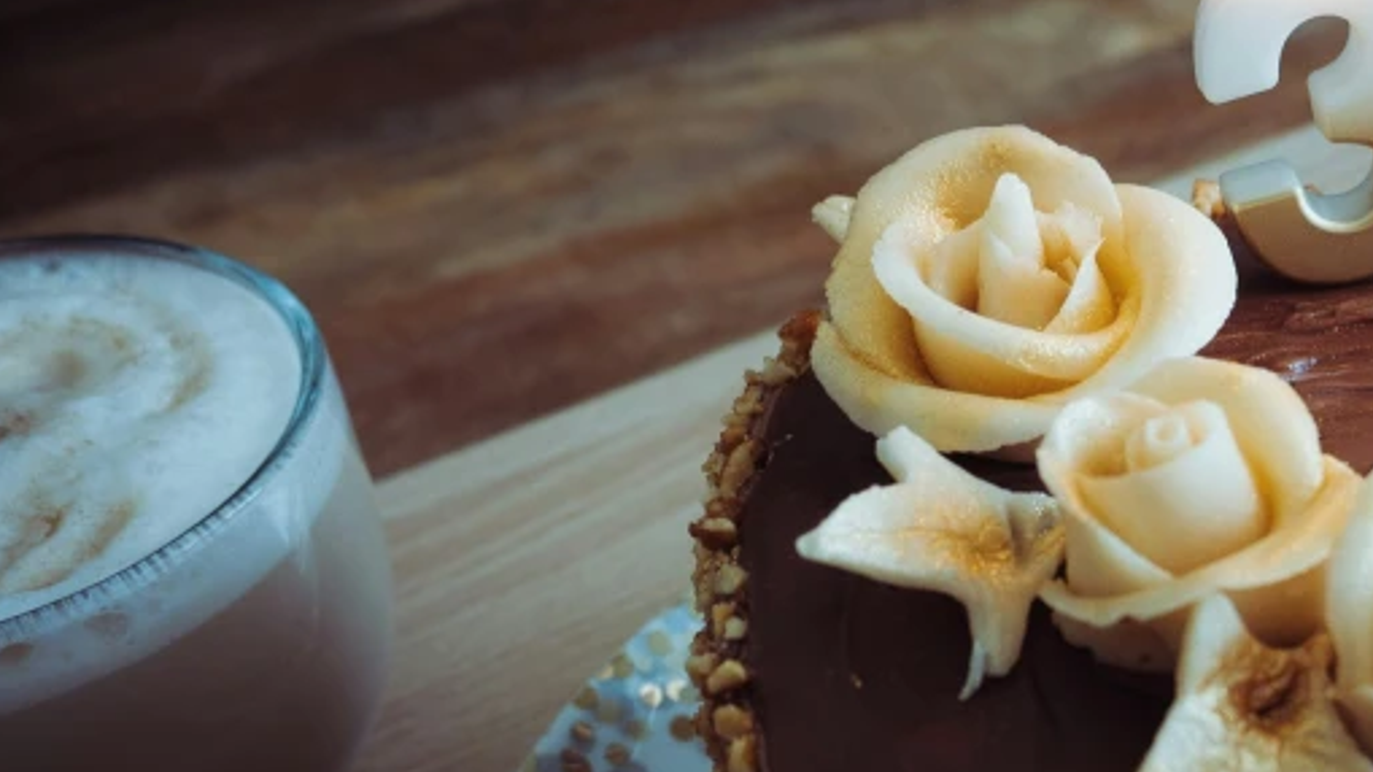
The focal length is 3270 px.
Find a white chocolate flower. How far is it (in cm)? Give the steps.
Position in the image: (1004, 290)
Edge pixels: (821, 327), (1225, 252)
Size in the image = sqrt((1225 - 821)^2 + (327 - 252)^2) = 411 px
Real size: about 4.9 cm
Depth = focal length * real size / size in the image = 3270 * 4.9 / 411 = 39.0 cm
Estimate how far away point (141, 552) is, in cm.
39.8
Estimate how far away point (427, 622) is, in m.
0.492
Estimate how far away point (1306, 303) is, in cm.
41.8
